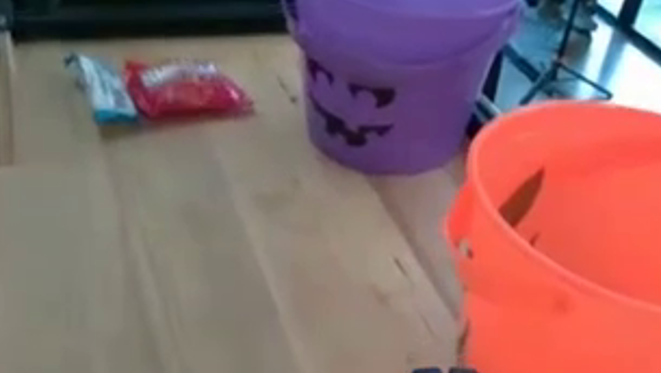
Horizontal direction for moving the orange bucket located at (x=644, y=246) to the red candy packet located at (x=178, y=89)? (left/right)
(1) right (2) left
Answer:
2
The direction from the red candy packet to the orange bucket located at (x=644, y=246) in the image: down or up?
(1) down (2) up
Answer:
1
